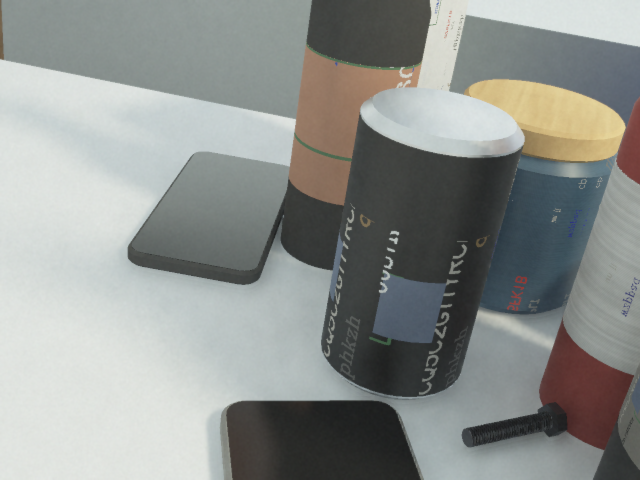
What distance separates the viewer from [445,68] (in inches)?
20.23

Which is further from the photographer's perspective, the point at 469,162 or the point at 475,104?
the point at 475,104

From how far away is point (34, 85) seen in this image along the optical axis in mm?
630

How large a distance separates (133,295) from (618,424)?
22.7 cm

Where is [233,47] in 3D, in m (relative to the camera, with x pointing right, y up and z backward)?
(-0.368, 0.819, -3.478)

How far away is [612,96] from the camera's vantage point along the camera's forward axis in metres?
3.628

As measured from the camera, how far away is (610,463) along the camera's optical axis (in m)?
0.296

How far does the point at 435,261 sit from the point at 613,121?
152 millimetres

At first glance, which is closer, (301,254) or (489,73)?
(301,254)

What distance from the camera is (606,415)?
1.110 ft

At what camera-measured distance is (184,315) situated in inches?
15.33

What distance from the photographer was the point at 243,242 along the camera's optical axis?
443mm

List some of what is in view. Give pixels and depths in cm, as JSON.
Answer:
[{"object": "can", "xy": [417, 238], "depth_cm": 31.4}]

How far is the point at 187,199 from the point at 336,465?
0.221m

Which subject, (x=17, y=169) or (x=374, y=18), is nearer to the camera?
(x=374, y=18)

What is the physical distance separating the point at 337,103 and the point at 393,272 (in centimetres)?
11.5

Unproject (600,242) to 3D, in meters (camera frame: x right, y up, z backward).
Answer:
(0.112, -0.001, -0.325)

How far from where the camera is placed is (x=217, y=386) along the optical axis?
13.66 inches
